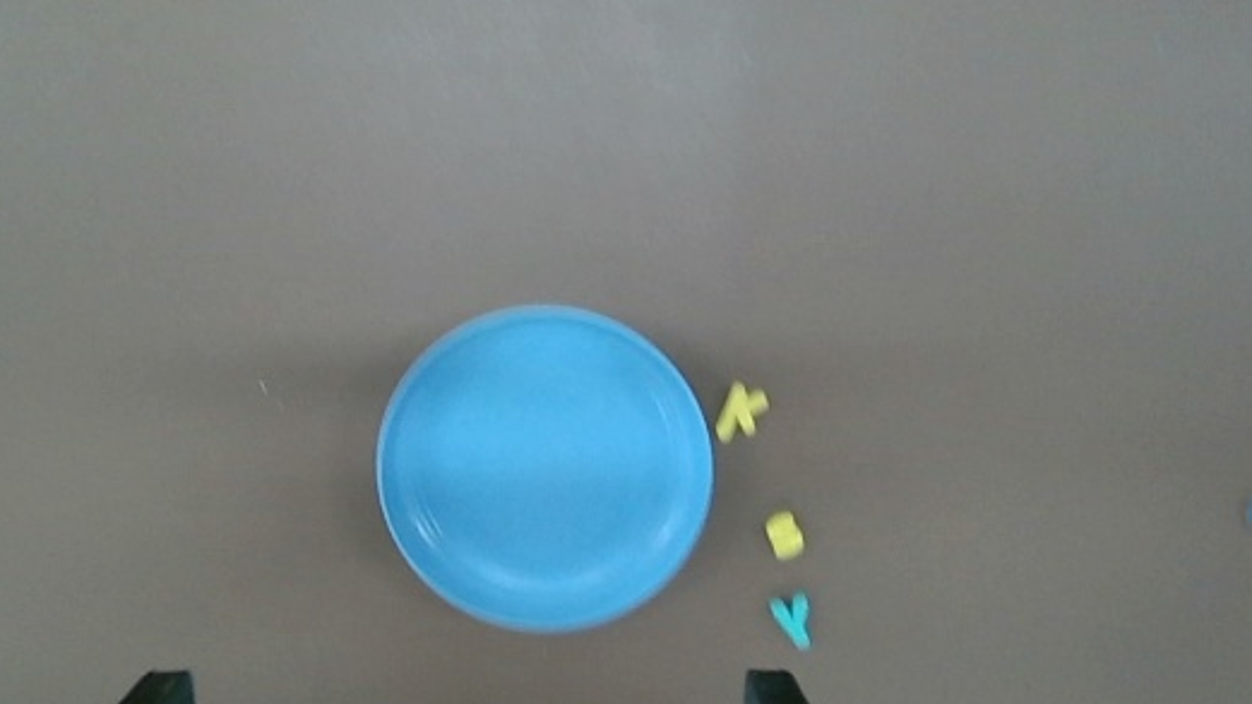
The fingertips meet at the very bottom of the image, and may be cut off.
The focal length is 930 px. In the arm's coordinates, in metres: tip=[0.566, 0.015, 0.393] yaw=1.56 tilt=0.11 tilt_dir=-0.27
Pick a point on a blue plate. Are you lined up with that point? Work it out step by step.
Blue plate: at (546, 464)
Where the gripper would land: (532, 318)
Error right in the picture ≈ 0.007 m
Error up in the picture ≈ -0.094 m
Picture right, in the arm's axes = (cos(yaw), sin(yaw)) = (cos(1.56), sin(1.56)) = (0.011, 1.000)
Picture up, in the arm's axes = (-sin(yaw), cos(yaw)) = (-1.000, 0.011)
Move = error right × picture right + error up × picture up = 0.007 × (0.011, 1.000) + (-0.094) × (-1.000, 0.011) = (0.094, 0.006) m
Target = tip + move = (0.566, 0.015) + (0.094, 0.006) = (0.660, 0.021) m
Distance to move = √(0.094² + 0.006²) = 0.094 m
Lined up (within 0.02 m)? 0.094 ≥ 0.02, so no
